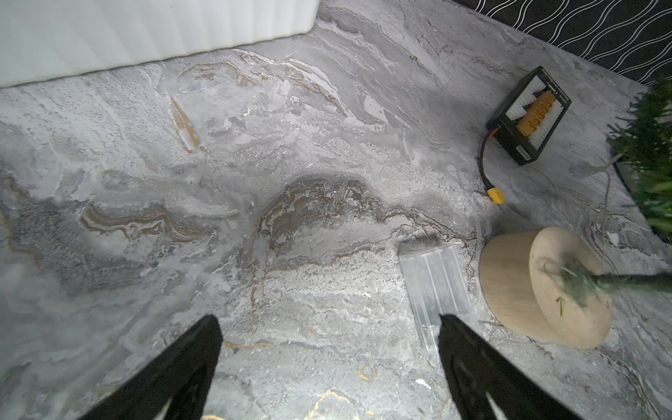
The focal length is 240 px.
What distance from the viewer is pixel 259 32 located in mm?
224

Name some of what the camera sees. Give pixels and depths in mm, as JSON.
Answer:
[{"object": "black framed abacus", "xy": [529, 116], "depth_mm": 294}]

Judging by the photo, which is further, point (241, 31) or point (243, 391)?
point (241, 31)

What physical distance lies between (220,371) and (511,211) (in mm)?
326

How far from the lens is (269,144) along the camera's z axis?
21.7cm

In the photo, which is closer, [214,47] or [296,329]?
[296,329]

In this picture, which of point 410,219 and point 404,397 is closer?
point 404,397

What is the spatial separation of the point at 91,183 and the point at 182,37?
127 millimetres

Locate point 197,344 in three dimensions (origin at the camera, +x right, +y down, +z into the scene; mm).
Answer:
(-47, 48, 82)

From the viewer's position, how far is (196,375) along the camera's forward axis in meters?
0.083

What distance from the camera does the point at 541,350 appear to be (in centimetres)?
23.6

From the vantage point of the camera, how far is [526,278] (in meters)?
0.197

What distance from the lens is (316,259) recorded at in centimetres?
20.0

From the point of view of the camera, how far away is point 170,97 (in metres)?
0.204

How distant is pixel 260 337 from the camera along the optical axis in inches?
6.86

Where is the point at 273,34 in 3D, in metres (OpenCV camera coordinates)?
(-0.057, -0.153, 0.235)

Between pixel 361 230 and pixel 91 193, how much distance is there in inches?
8.25

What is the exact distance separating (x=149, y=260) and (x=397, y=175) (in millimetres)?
223
